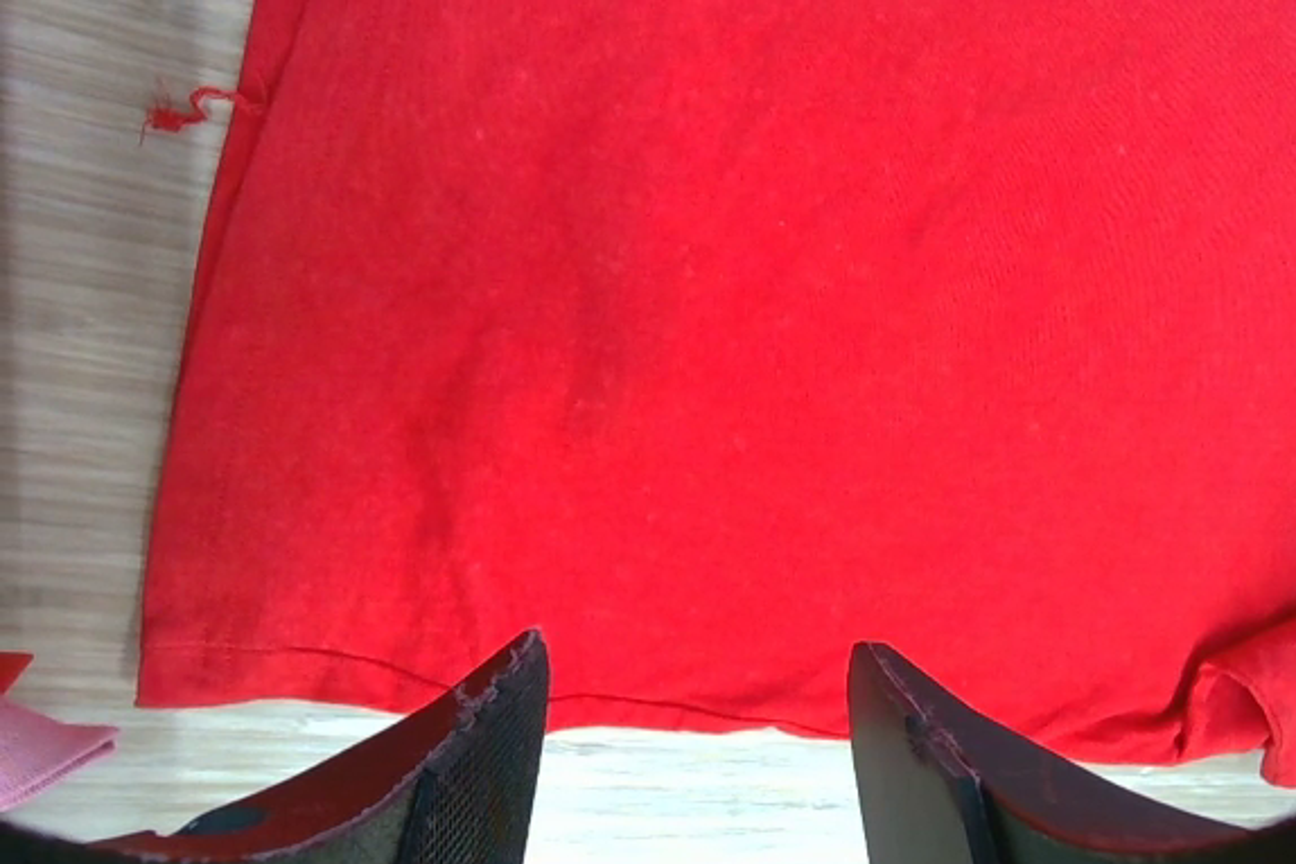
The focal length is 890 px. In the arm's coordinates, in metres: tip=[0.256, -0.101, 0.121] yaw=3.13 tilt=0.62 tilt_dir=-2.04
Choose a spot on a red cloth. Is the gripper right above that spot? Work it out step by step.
Red cloth: at (714, 339)
Going straight down, the gripper lands at: (591, 491)
Gap right in the picture ~ 0.035 m
Gap up in the picture ~ 0.040 m
Picture right, in the arm's axes = (cos(yaw), sin(yaw)) = (cos(3.13), sin(3.13)) = (-1.000, 0.012)
Picture up, in the arm's axes = (-sin(yaw), cos(yaw)) = (-0.012, -1.000)
Move = gap right * picture right + gap up * picture up = 0.035 * (-1.000, 0.012) + 0.040 * (-0.012, -1.000) = (-0.035, -0.040) m
Target = tip + move = (0.256, -0.101) + (-0.035, -0.040) = (0.221, -0.141) m
Distance to move = sqrt((-0.035)**2 + (-0.040)**2) = 0.053 m
Lined up (within 0.02 m)? 0.053 >= 0.02, so no
